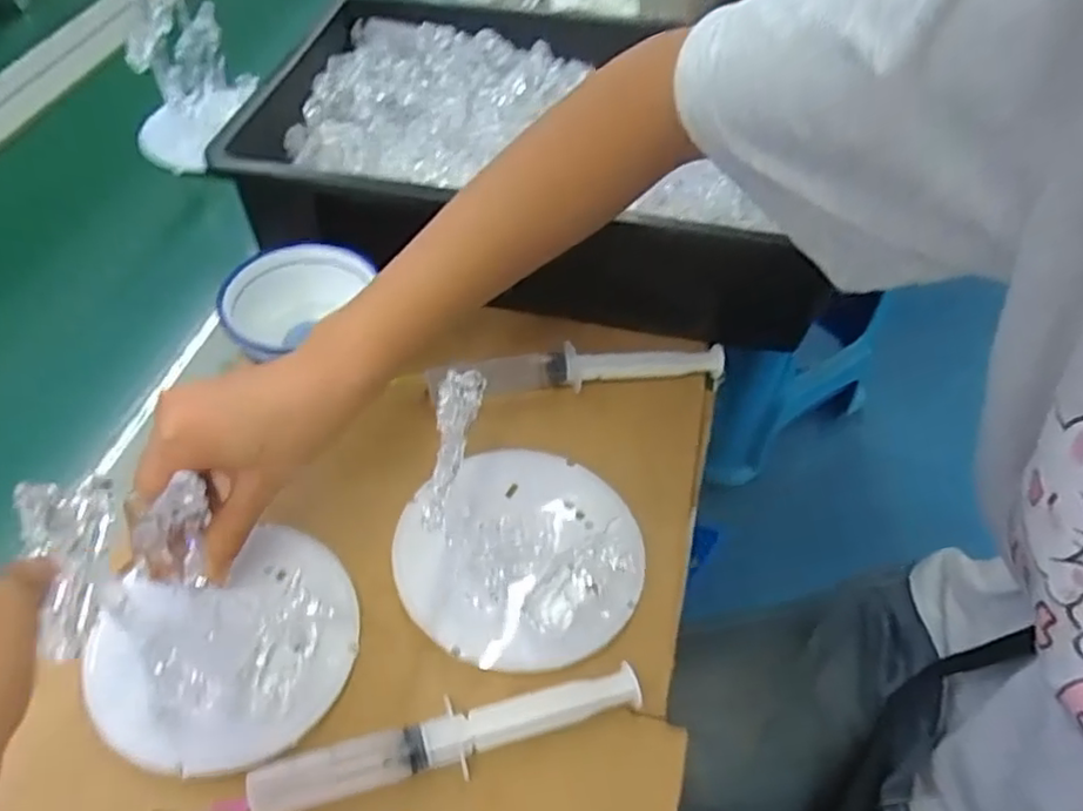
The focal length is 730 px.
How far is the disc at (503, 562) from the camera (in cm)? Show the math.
Edge pixels: (391, 562), (646, 562)
Actual size ~ 13.5 cm
Size in pixels = 646 - 391 = 255 px
Depth = focal length * actual size / size in pixels = 730 * 13.5 / 255 = 38.6 cm
